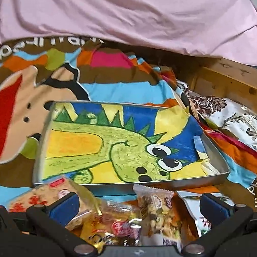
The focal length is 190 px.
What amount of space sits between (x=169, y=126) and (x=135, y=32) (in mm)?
403

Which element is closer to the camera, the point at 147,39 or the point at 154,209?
the point at 154,209

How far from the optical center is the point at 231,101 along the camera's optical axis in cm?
54.6

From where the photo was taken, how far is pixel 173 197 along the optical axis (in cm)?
25.1

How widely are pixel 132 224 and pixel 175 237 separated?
55mm

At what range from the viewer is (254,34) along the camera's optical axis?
66.4cm

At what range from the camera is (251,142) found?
41.8 centimetres

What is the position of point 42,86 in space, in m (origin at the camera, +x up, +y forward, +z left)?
(0.109, 0.437, 0.219)

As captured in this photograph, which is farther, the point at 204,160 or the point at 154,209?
the point at 204,160

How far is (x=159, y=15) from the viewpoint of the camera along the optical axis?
0.619 m

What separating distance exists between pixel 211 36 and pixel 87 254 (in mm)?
832

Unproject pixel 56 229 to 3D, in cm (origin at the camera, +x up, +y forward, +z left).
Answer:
(-4.2, 6.8, 3.2)

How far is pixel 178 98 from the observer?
0.591 m

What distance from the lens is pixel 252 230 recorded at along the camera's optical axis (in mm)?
69

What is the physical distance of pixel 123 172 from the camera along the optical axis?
1.080 feet

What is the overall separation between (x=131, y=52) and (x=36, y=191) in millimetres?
627

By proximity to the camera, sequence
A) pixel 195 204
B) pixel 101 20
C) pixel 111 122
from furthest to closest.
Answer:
pixel 101 20
pixel 111 122
pixel 195 204

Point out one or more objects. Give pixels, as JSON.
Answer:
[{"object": "tan cracker pack", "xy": [55, 195]}]
